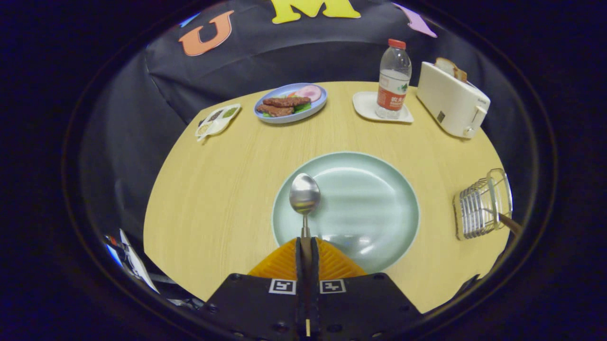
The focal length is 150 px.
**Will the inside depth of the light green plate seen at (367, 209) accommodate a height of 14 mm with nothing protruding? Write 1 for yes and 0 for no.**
1

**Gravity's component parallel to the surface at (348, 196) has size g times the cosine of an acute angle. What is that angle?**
88°

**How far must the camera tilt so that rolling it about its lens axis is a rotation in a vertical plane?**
57°

